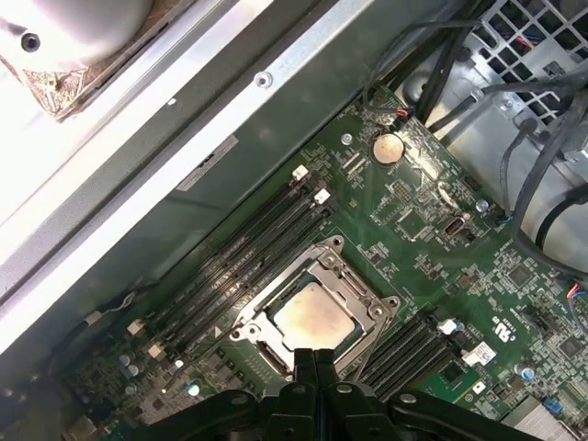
<question>Compare the spot at pixel (159, 45) with the spot at pixel (483, 21): which one is closer to the camera?
A) the spot at pixel (483, 21) B) the spot at pixel (159, 45)</question>
<answer>A) the spot at pixel (483, 21)</answer>
<question>Compare the spot at pixel (18, 128) with the spot at pixel (492, 262): which one is closer to the camera?
A) the spot at pixel (492, 262) B) the spot at pixel (18, 128)</question>
<answer>A) the spot at pixel (492, 262)</answer>
<question>Estimate depth: the spot at pixel (345, 213).
A) 25 cm B) 40 cm</question>
<answer>A) 25 cm</answer>
<question>In this picture, how far from the camera is the spot at pixel (133, 338)?
A) 5 cm B) 9 cm C) 15 cm D) 25 cm</question>
<answer>D) 25 cm</answer>
